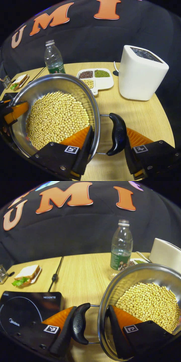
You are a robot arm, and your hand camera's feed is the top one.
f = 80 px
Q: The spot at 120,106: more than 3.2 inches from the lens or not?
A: yes
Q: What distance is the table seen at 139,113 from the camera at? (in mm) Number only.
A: 171
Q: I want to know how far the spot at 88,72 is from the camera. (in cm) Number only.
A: 32.5
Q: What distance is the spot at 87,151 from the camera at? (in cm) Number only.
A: 7.5
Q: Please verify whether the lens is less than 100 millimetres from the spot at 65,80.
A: no
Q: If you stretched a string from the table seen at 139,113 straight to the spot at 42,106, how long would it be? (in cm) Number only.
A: 25.8
